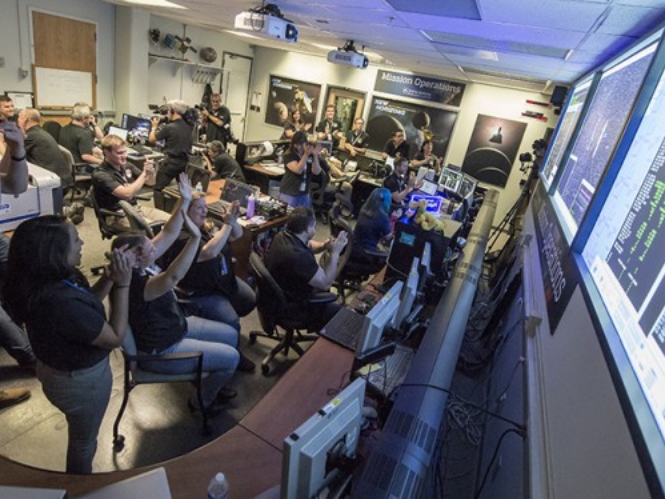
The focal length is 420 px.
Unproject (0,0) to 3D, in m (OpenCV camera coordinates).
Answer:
(-4.46, -3.33, 5.45)

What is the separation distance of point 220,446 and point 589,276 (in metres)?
1.66

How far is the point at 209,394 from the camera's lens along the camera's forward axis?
2571mm

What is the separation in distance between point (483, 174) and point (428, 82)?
220 cm

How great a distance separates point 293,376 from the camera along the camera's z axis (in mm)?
2038

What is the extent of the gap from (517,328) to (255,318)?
224 centimetres

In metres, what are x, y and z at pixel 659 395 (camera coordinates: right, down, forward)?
(0.76, 0.34, 0.99)

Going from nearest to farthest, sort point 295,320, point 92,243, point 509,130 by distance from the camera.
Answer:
1. point 295,320
2. point 92,243
3. point 509,130

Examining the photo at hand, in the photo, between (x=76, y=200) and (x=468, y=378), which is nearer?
(x=468, y=378)

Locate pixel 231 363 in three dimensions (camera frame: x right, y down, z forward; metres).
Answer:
(-0.62, 0.69, 2.50)

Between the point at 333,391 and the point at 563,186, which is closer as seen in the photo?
the point at 333,391

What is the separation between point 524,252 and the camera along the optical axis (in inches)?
155

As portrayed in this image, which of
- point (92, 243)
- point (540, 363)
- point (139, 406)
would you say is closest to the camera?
point (540, 363)

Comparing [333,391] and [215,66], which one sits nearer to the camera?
[333,391]

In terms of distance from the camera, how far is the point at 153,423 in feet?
8.37

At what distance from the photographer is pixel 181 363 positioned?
89.7 inches

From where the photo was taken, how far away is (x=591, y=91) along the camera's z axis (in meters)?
3.88

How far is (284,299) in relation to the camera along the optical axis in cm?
299

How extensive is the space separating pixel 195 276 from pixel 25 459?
135 centimetres

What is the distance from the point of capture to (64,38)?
21.0 ft

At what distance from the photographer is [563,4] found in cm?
214

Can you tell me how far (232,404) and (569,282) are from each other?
7.15ft

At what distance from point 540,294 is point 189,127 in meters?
4.33
